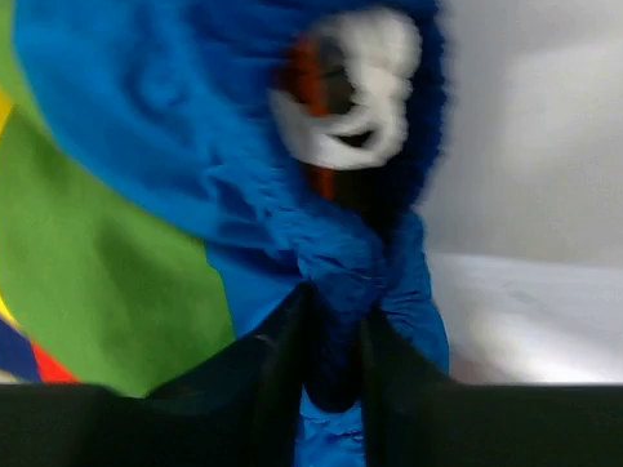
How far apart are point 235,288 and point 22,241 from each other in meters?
0.08

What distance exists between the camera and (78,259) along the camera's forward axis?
157 mm

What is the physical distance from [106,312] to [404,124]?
10.5 centimetres

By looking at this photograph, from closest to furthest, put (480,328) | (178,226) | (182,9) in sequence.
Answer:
(182,9) < (178,226) < (480,328)

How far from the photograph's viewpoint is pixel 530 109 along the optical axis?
4.29 inches

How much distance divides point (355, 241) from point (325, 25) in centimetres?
4.6

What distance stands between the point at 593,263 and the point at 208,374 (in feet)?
0.32

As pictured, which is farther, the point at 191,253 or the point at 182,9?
the point at 191,253

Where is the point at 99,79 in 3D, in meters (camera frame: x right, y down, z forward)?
(-0.047, -0.034, 0.117)

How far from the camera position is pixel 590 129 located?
0.343 ft

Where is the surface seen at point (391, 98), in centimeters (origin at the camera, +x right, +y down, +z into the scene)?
(1.7, -2.9, 10.8)

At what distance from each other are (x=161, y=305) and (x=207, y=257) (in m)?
0.02

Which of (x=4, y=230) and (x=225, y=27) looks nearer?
(x=225, y=27)

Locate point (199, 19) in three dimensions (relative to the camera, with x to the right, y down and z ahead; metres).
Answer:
(-0.022, -0.042, 0.101)

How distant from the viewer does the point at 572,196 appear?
0.12 meters

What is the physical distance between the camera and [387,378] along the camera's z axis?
0.275 ft

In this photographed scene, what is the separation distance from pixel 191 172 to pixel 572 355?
0.12 meters

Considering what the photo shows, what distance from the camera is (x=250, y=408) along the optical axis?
3.63 inches

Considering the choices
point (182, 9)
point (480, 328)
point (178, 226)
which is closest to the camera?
point (182, 9)

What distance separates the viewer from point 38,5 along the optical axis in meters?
0.12

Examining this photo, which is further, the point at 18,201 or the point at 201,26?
the point at 18,201

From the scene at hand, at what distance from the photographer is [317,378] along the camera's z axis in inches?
4.83

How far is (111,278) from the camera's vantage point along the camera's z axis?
153mm
